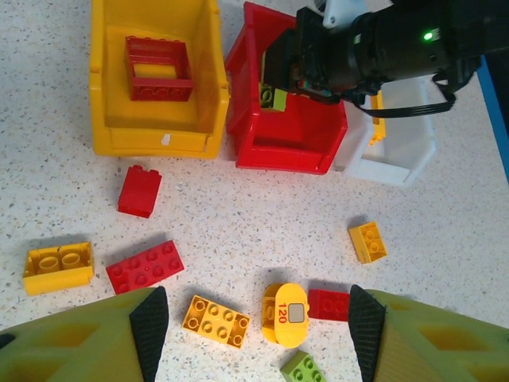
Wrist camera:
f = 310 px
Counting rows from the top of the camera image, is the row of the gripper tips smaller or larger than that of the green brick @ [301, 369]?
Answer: smaller
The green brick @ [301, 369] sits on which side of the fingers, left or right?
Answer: right
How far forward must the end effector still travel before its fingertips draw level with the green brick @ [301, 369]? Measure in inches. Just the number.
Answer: 5.2
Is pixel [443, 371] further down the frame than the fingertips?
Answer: yes
